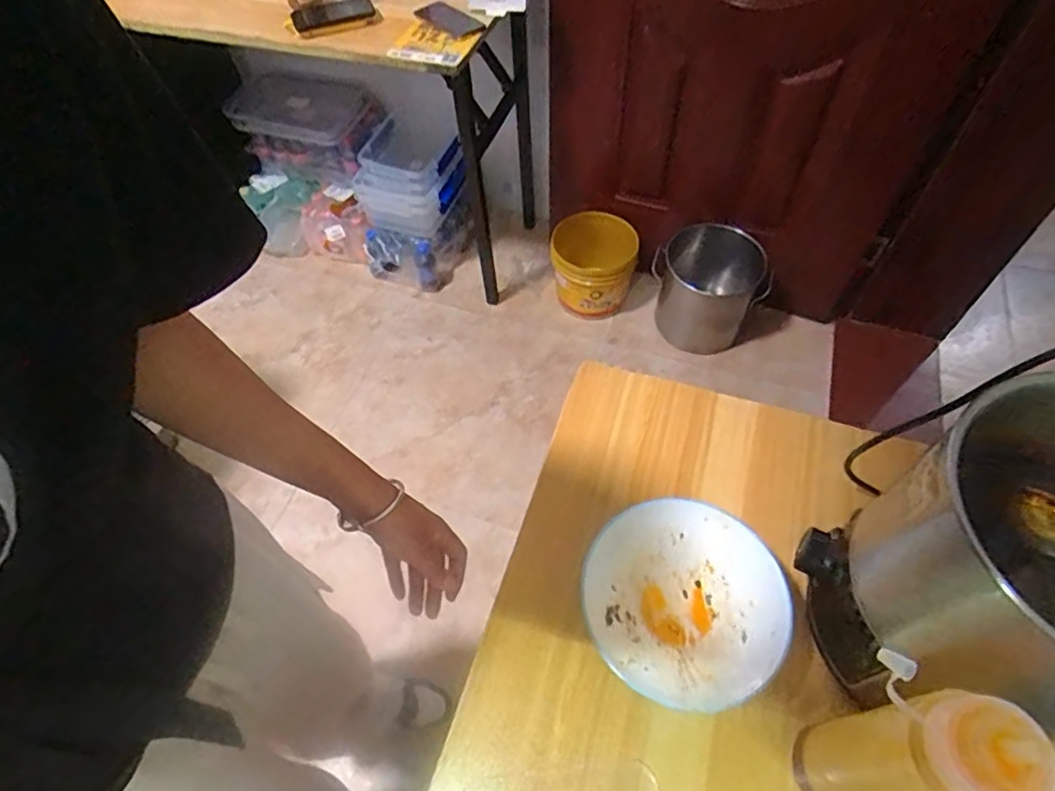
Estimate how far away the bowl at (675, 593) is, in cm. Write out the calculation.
Opposite edges: (581, 605), (795, 605)
Actual size: about 19.0 cm
Size in pixels = 795 - 581 = 214 px
Focal length: about 600 px
Depth = focal length * actual size / size in pixels = 600 * 19.0 / 214 = 53.3 cm
